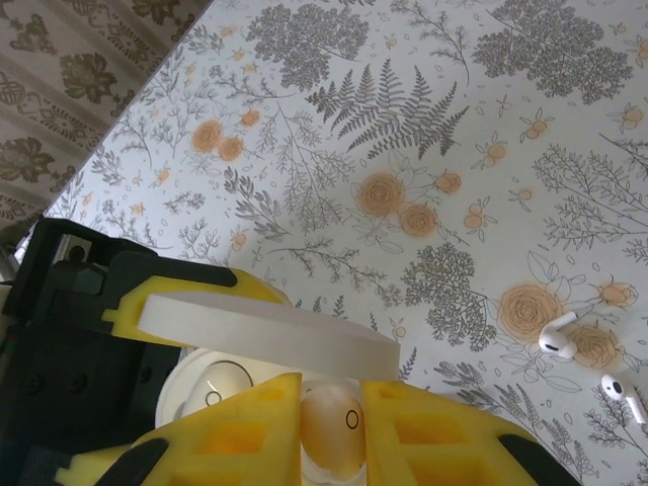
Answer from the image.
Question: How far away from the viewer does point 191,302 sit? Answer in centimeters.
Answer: around 7.9 centimetres

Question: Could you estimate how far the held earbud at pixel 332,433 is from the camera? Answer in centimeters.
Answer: around 8.4 centimetres

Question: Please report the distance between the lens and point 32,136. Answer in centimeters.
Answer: around 51.6 centimetres

